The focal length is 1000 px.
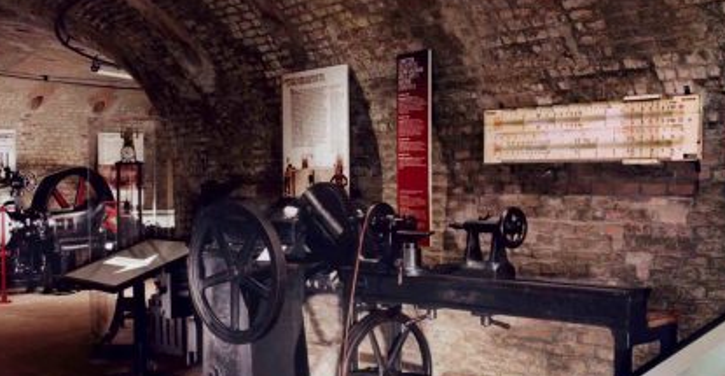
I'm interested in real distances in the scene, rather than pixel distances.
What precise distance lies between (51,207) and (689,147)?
541 inches

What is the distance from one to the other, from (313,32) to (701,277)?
3.53 metres

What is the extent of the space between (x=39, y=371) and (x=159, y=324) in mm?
1225

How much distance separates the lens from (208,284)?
251 inches

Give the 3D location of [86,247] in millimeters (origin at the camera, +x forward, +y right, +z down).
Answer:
(14950, -4208, 909)

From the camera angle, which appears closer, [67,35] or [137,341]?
[137,341]

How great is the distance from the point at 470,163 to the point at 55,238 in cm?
921

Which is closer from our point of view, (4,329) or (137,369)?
(137,369)

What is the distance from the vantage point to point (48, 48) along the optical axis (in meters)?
13.6

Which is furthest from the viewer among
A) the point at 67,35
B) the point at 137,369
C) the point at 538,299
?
the point at 67,35

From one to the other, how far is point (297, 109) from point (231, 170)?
1240 millimetres

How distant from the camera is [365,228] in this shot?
19.1ft

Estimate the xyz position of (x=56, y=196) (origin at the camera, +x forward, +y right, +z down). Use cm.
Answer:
(1575, -493, 14)

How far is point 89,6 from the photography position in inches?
373

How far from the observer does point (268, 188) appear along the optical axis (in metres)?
8.80

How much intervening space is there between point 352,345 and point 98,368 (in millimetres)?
4108

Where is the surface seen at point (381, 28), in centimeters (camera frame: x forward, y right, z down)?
(741, 13, -116)

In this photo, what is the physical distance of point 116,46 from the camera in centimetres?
994

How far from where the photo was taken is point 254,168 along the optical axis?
894 cm

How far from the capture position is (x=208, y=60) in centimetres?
910

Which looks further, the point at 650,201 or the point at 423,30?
the point at 423,30

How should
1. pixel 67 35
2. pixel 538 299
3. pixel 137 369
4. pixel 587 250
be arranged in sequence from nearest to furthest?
1. pixel 538 299
2. pixel 587 250
3. pixel 137 369
4. pixel 67 35

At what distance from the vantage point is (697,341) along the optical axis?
4.68 metres
